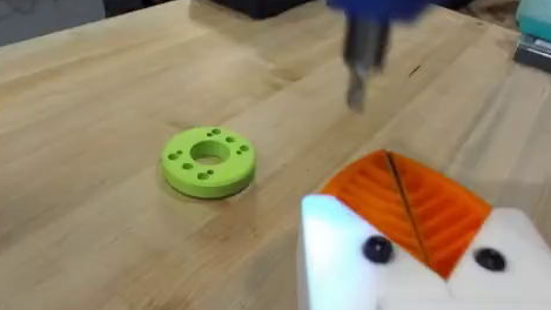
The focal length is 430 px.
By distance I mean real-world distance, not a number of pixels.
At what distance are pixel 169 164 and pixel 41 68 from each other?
265 millimetres

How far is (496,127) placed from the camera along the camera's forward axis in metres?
0.545

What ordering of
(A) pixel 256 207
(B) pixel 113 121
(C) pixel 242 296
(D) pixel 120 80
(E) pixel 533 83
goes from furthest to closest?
(E) pixel 533 83 > (D) pixel 120 80 > (B) pixel 113 121 > (A) pixel 256 207 > (C) pixel 242 296

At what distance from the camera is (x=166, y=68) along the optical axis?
0.568 metres

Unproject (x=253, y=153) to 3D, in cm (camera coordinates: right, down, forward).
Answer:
(-2.2, -0.2, 41.7)

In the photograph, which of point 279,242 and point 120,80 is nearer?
point 279,242

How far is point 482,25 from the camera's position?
0.849 m

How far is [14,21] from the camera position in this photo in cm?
137.7

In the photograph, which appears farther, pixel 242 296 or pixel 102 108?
pixel 102 108

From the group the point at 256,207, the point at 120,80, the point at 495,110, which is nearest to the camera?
the point at 256,207

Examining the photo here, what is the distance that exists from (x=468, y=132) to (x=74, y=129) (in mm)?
457

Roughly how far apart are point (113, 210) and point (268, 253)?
0.138 meters

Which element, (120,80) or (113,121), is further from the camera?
(120,80)

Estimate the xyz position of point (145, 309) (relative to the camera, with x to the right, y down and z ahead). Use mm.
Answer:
(-91, 108, 303)

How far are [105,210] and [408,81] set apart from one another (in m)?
0.448

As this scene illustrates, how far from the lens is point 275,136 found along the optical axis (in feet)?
1.562

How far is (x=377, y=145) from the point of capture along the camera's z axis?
48.6 centimetres

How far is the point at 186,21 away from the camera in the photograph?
69.0 cm

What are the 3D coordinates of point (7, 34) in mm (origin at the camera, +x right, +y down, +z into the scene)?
(-858, -386, 1381)

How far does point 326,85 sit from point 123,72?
0.265 meters

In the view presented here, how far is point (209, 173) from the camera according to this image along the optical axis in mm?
392

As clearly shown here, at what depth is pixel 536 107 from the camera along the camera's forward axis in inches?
23.62

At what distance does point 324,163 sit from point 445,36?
0.473 m
